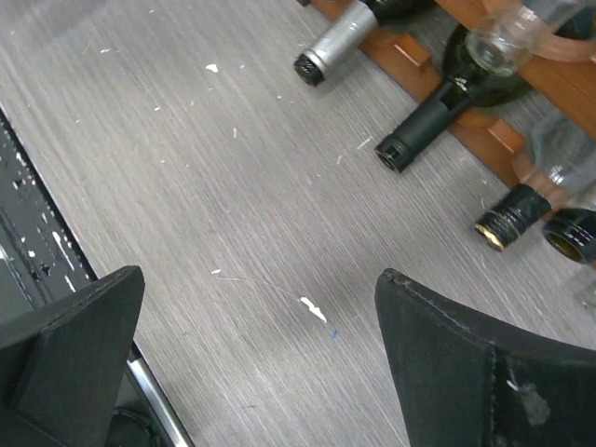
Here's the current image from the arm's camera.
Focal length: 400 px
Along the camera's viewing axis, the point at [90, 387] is 4 inches out.
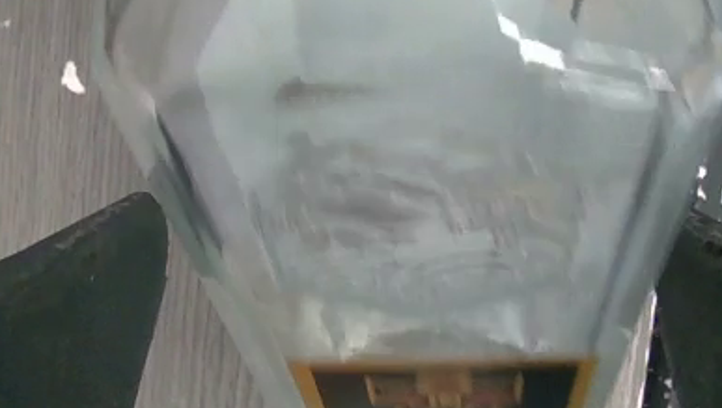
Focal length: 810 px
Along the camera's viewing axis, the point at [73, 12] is 10 inches out.
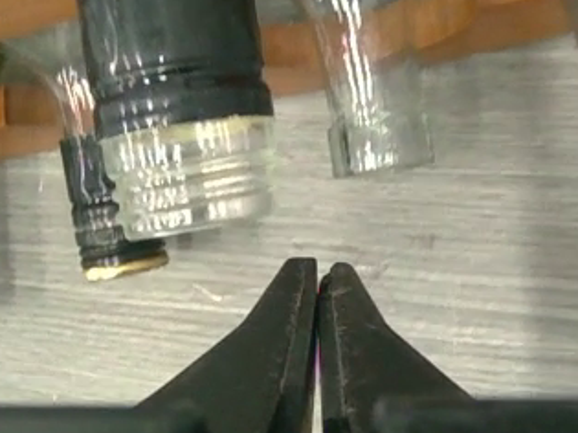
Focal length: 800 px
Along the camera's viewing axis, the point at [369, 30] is 9 inches out.
